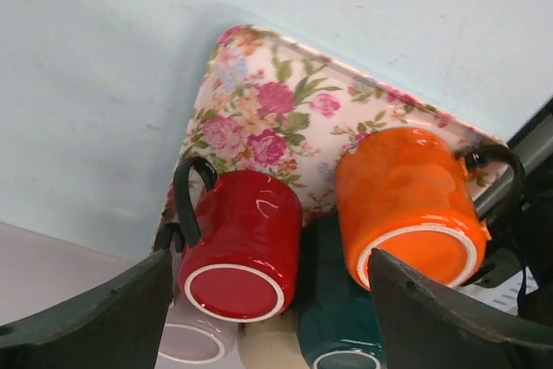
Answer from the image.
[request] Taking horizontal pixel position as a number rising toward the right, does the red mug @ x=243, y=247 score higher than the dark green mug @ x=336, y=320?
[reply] no
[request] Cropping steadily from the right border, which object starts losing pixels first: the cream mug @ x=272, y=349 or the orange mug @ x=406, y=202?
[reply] the orange mug
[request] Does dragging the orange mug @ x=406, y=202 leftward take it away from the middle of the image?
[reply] no
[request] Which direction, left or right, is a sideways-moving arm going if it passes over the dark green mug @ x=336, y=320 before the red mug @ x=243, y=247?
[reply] left
